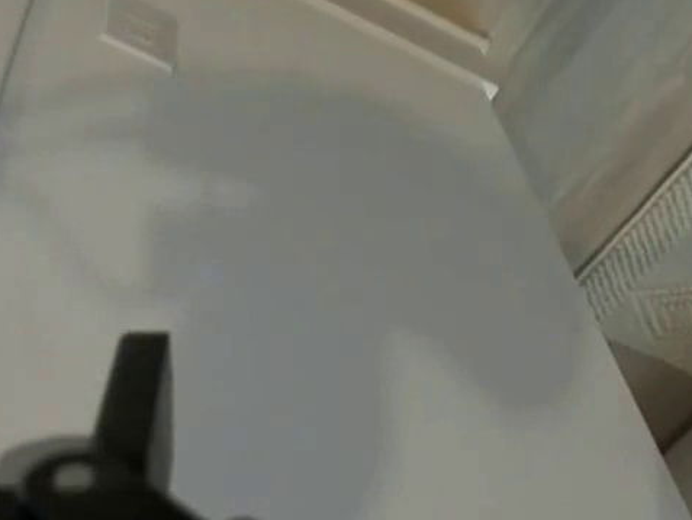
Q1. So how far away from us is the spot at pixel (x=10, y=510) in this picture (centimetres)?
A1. 11.2 cm

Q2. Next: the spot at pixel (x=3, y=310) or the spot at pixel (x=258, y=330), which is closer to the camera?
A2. The spot at pixel (x=3, y=310)

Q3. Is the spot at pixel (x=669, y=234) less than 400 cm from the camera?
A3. Yes

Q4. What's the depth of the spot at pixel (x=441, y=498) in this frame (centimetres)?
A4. 67.3 cm

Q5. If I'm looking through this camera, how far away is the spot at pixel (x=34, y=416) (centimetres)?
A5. 53.0 cm

